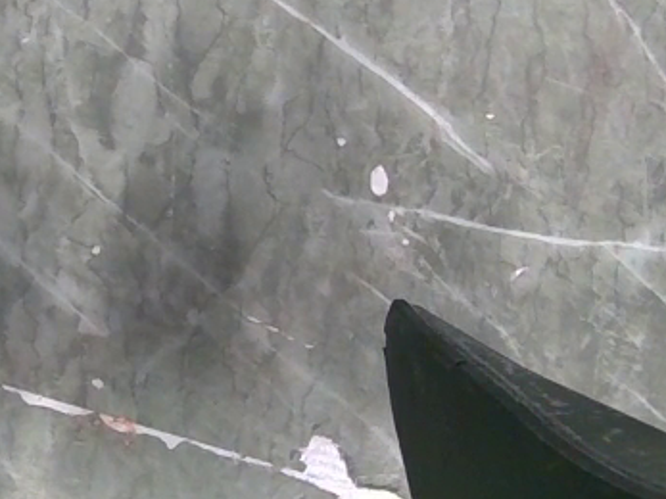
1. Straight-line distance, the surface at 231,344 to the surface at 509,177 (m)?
0.093
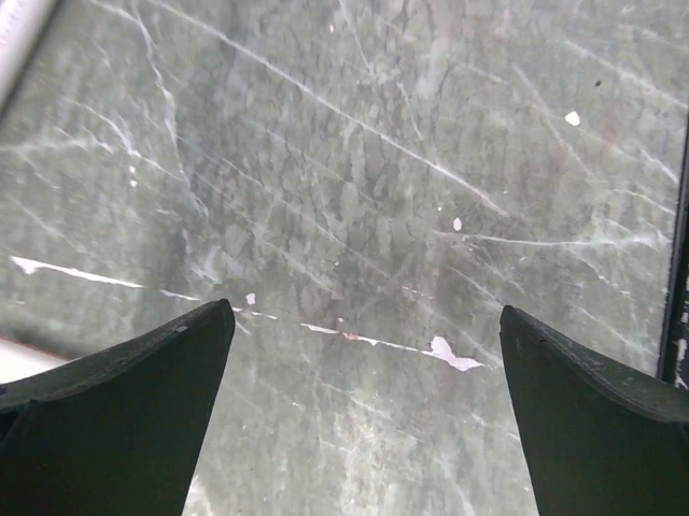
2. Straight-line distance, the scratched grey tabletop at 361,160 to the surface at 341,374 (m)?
0.142
